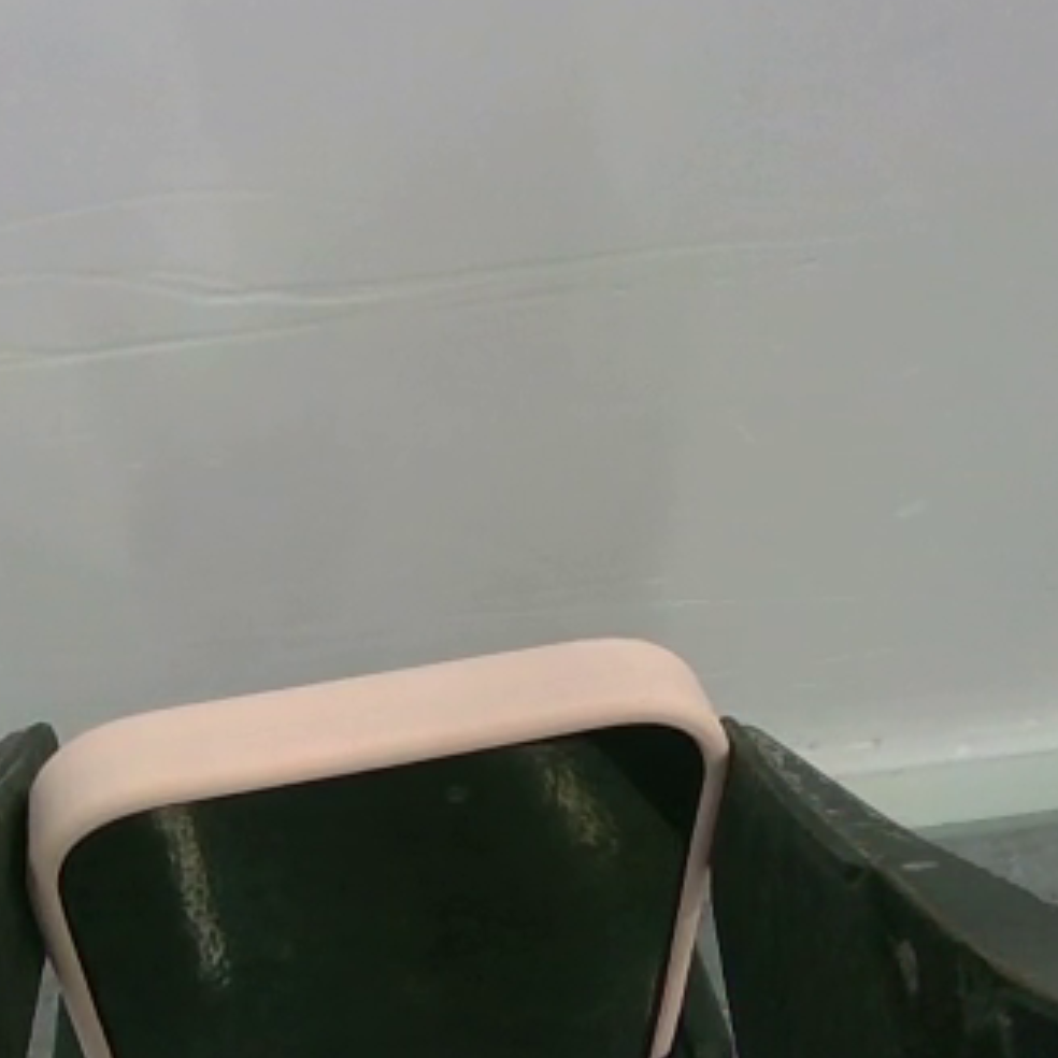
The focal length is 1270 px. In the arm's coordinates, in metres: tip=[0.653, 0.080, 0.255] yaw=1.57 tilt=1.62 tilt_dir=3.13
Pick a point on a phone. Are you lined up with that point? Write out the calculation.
Phone: pixel (372, 1004)
Going straight down, the gripper lands at: (391, 762)
Gap right in the picture ≈ -0.004 m
Gap up in the picture ≈ -0.021 m
Picture right, in the arm's axes = (cos(yaw), sin(yaw)) = (cos(1.57), sin(1.57)) = (0.001, 1.000)
Picture up, in the arm's axes = (-sin(yaw), cos(yaw)) = (-1.000, 0.001)
Move = gap right × picture right + gap up × picture up = -0.004 × (0.001, 1.000) + (-0.021) × (-1.000, 0.001) = (0.021, -0.004) m
New position = tip + move = (0.653, 0.080) + (0.021, -0.004) = (0.674, 0.076) m
Length of the move = √(0.021² + (-0.004)²) = 0.021 m
Lined up (within 0.02 m)? 0.021 ≥ 0.02, so no
